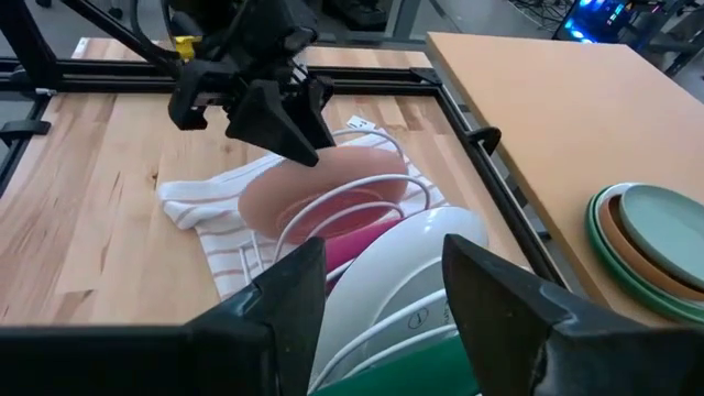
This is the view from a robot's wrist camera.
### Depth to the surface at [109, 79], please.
Its depth is about 64.3 cm.

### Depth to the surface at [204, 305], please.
Its depth is about 42.1 cm.

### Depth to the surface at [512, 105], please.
Its depth is about 81.2 cm.

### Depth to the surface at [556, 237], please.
Its depth is about 58.9 cm.

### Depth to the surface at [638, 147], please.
Its depth is about 77.6 cm.

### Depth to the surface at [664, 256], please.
Its depth is about 47.4 cm.

